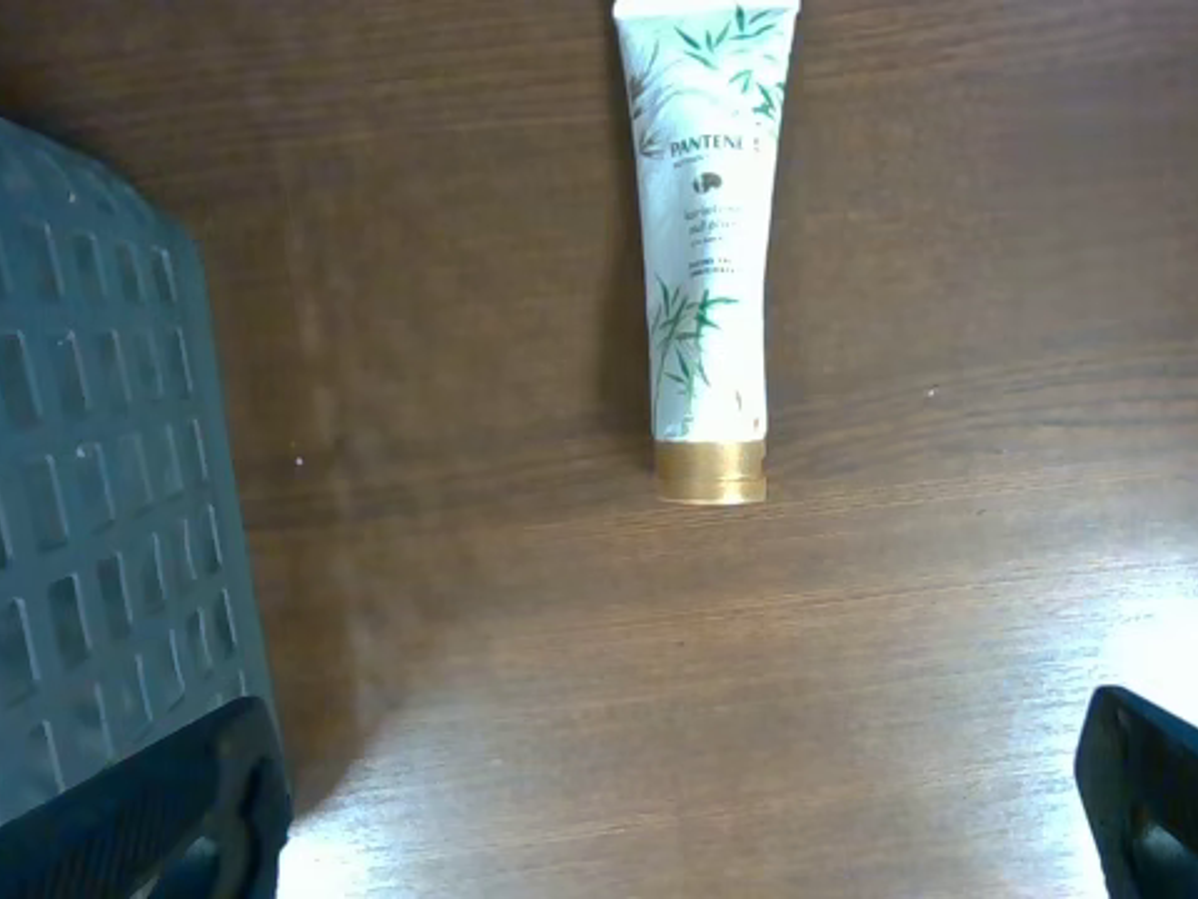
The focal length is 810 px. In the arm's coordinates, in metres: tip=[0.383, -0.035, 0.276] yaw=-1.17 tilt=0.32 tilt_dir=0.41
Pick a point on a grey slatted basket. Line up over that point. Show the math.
Grey slatted basket: at (71, 603)
Spot straight below the gripper: (686, 455)
Error right in the image ≈ -0.186 m
Error up in the image ≈ -0.034 m
Image right, in the arm's axes = (cos(yaw), sin(yaw)) = (cos(-1.17), sin(-1.17)) = (0.390, -0.921)
Image up, in the arm's axes = (-sin(yaw), cos(yaw)) = (0.921, 0.390)
Move = error right × image right + error up × image up = -0.186 × (0.390, -0.921) + (-0.034) × (0.921, 0.390) = (-0.104, 0.158) m
New position = tip + move = (0.383, -0.035) + (-0.104, 0.158) = (0.279, 0.123) m
Distance to move = √((-0.104)² + 0.158²) = 0.189 m
Lined up before moving (within 0.02 m)? 0.189 ≥ 0.02, so no
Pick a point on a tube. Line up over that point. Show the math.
Tube: at (702, 46)
Spot straight below the gripper: (686, 455)
Error right in the image ≈ 0.004 m
Error up in the image ≈ 0.167 m
Image right, in the arm's axes = (cos(yaw), sin(yaw)) = (cos(-1.17), sin(-1.17)) = (0.390, -0.921)
Image up, in the arm's axes = (-sin(yaw), cos(yaw)) = (0.921, 0.390)
Move = error right × image right + error up × image up = 0.004 × (0.390, -0.921) + 0.167 × (0.921, 0.390) = (0.155, 0.061) m
New position = tip + move = (0.383, -0.035) + (0.155, 0.061) = (0.538, 0.026) m
Distance to move = √(0.155² + 0.061²) = 0.167 m
Lined up before moving (within 0.02 m)? 0.167 ≥ 0.02, so no
